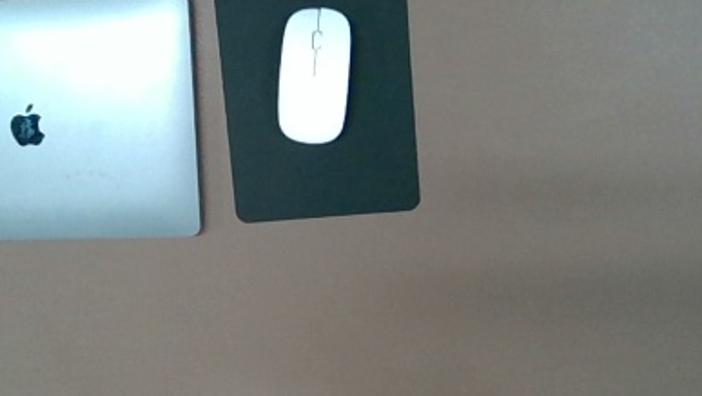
- A lid slides in horizontally and hides the mouse only after hiding the closed silver laptop. From which side of the image does it enter: right or left?
- left
- Which direction, right or left from the camera's perspective, does the mouse travel if someone pushes it directly away from the closed silver laptop?
- right
